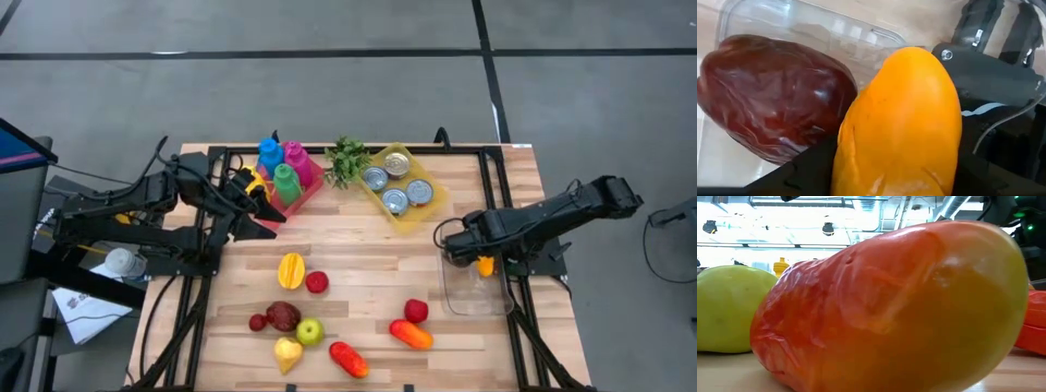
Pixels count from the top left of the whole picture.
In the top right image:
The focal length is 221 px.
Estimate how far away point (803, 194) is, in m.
0.061
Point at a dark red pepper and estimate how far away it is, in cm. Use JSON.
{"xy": [772, 93], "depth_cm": 10.3}
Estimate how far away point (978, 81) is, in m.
0.174
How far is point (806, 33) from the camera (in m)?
0.163
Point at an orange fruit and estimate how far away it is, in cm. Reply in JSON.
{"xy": [904, 145], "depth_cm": 7.2}
